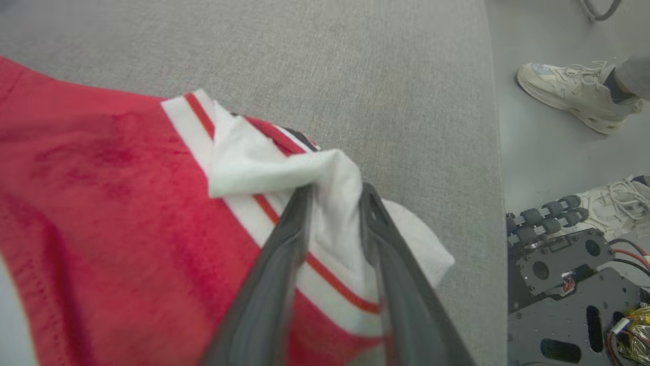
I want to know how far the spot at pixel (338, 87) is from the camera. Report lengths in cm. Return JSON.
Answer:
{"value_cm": 19.0}
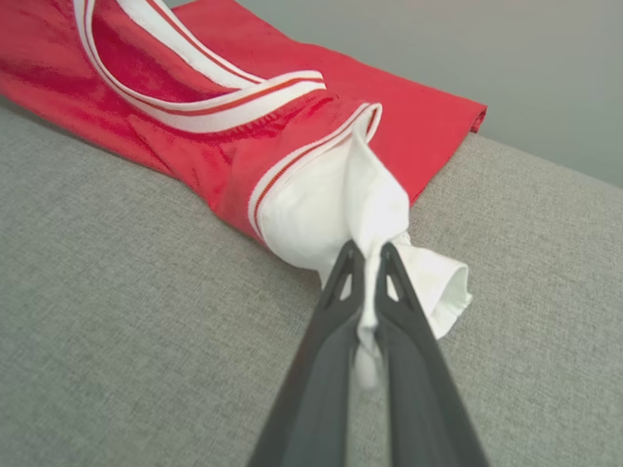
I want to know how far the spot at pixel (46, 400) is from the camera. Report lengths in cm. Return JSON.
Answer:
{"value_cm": 17.4}
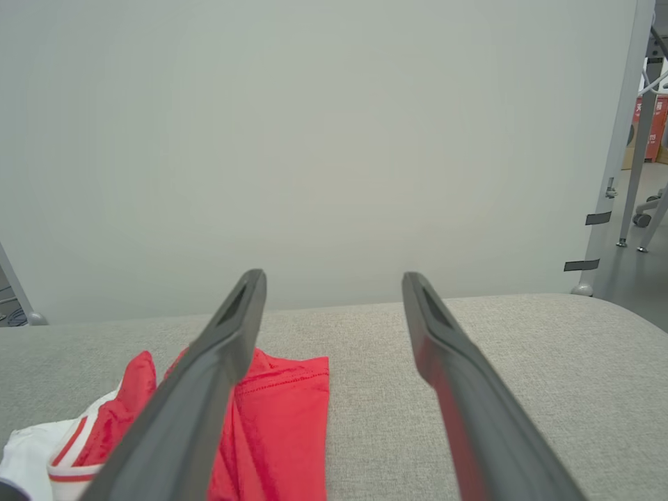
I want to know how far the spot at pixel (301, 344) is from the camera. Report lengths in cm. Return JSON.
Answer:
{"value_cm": 37.3}
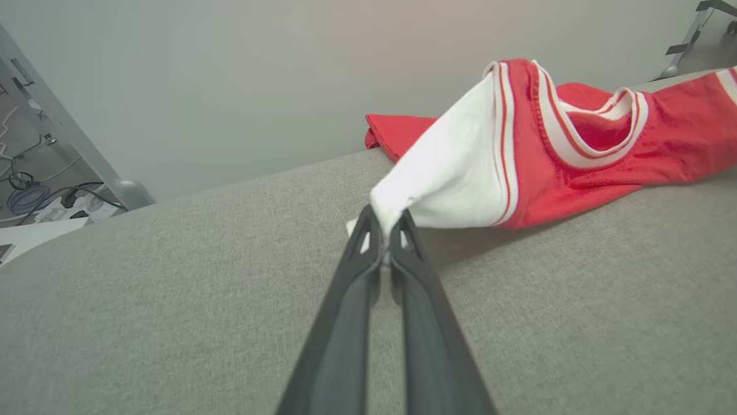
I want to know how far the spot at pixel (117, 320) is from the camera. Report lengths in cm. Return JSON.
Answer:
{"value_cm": 20.8}
